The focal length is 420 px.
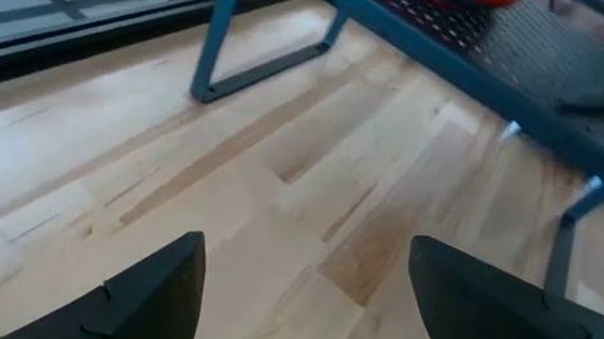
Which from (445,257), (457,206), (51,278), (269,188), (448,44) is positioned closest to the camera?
(445,257)

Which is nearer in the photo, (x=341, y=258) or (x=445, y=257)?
(x=445, y=257)

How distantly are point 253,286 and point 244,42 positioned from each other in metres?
0.269

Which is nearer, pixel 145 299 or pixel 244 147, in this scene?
pixel 145 299

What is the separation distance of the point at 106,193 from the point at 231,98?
5.69 inches

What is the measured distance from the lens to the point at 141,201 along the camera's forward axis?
246 millimetres

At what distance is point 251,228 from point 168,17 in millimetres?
218

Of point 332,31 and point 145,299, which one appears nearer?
point 145,299

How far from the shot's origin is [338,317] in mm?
245

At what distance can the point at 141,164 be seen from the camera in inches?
10.45

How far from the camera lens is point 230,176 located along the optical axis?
289 millimetres

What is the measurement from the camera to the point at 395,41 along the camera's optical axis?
0.751 ft

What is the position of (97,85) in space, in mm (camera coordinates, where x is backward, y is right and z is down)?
(-300, -150, -62)

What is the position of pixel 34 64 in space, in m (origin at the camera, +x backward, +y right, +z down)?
(-0.283, -0.186, -0.073)

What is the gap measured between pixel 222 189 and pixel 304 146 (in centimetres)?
9.1

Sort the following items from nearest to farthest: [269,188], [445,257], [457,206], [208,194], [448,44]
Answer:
[445,257] < [448,44] < [208,194] < [269,188] < [457,206]

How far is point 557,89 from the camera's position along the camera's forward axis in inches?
9.28

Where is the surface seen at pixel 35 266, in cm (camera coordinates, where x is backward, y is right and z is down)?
(-19.6, -13.1, 4.8)

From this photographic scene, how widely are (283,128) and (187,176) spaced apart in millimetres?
104

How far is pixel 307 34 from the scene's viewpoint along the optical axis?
490mm

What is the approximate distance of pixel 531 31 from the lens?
0.974 ft

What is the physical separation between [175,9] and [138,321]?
0.371 metres

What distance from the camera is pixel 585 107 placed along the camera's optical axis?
0.227 m
